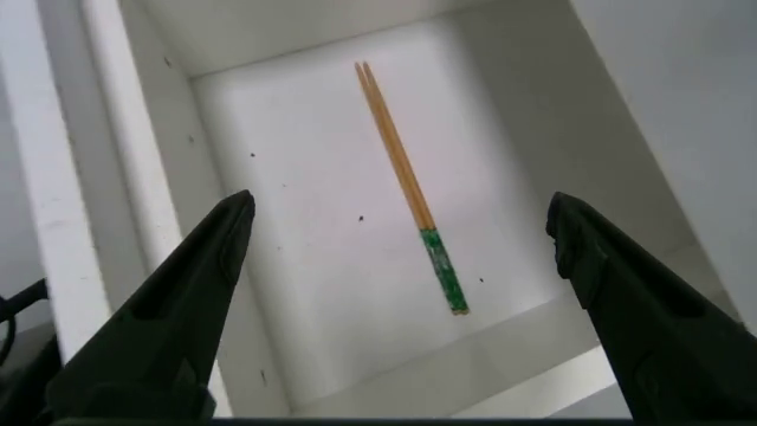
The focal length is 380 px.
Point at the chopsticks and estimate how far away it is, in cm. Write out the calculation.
Position in the image: (412, 188)
Opposite edges: (360, 63), (462, 314)
Size in pixels = sqrt((462 - 360)^2 + (314 - 63)^2) = 271 px
Physical size ≈ 24.4 cm
Distance from the camera = focal length * physical size / size in pixels = 380 * 24.4 / 271 = 34.2 cm
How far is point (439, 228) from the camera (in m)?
0.331
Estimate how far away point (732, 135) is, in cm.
13.8
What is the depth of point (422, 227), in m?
0.329
